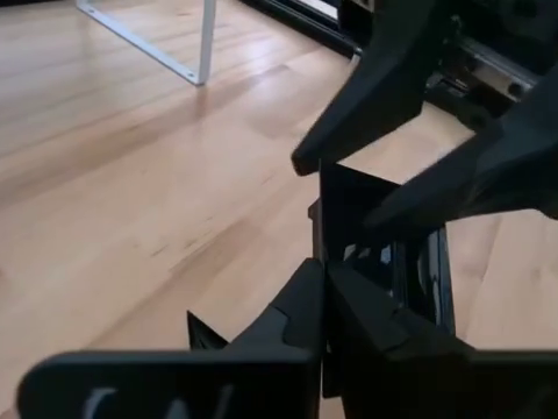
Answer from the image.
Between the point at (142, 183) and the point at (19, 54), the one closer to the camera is the point at (142, 183).
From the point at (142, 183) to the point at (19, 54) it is twenty-two centimetres.
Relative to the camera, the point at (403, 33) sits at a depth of thirteen centimetres.
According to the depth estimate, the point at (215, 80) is forty-four centimetres from the camera.
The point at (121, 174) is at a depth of thirty-one centimetres.
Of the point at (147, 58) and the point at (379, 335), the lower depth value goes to the point at (379, 335).
